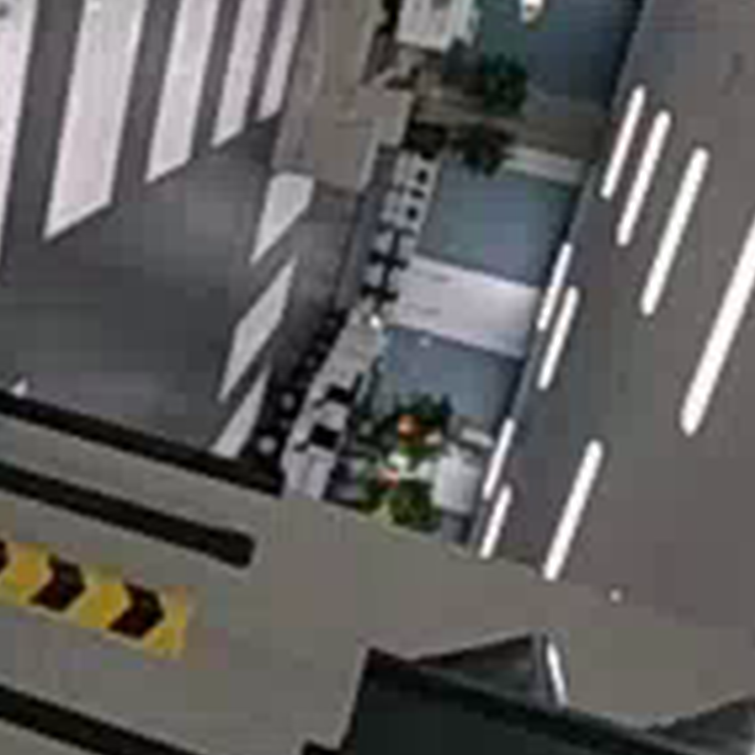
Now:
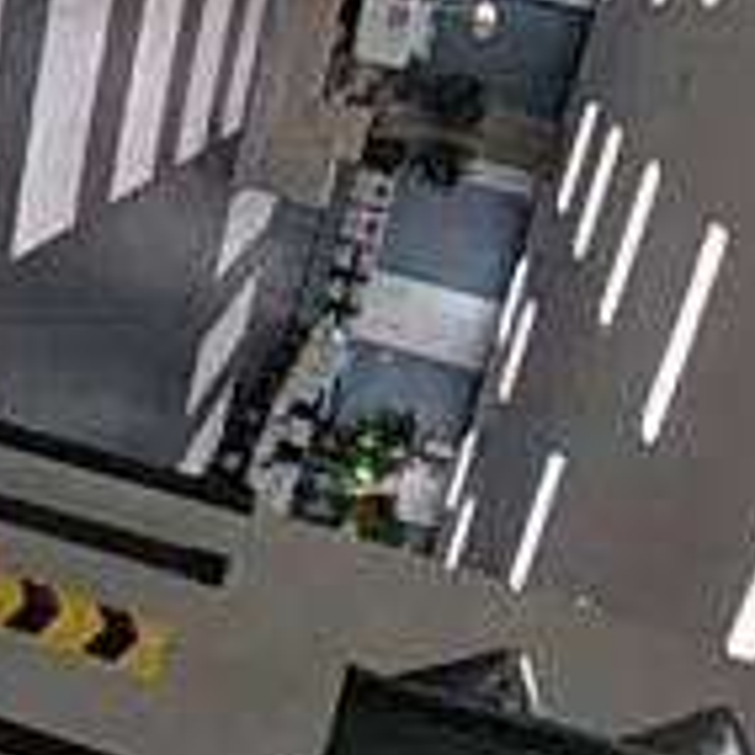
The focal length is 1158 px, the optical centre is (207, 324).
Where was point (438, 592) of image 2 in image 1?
[465, 578]
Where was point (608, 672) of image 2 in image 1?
[638, 663]
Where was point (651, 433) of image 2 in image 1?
[692, 423]
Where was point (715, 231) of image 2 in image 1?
out of view
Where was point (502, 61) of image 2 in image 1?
[547, 45]
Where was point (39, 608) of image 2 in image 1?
[66, 585]
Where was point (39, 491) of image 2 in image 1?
[70, 470]
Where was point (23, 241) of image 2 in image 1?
[57, 220]
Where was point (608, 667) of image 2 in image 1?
[638, 658]
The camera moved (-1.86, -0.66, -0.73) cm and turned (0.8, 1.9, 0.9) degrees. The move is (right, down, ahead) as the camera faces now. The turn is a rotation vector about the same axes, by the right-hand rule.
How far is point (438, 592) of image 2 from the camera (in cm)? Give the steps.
Match in image 1: (465, 578)
Lens distortion: small
Corrected for the turn = (465, 578) rotated by (-0.8, -1.9, -0.9) degrees = (430, 589)
Shift in x = 430 - 438 = -8 px, too small to triangulate
Depth ≈ 304.1 cm
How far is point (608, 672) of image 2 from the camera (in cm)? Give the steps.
Match in image 1: (638, 663)
Lens distortion: small
Corrected for the turn = (638, 663) rotated by (-0.8, -1.9, -0.9) degrees = (602, 670)
Shift in x = 602 - 608 = -6 px, too small to triangulate
Depth ≈ 283.1 cm
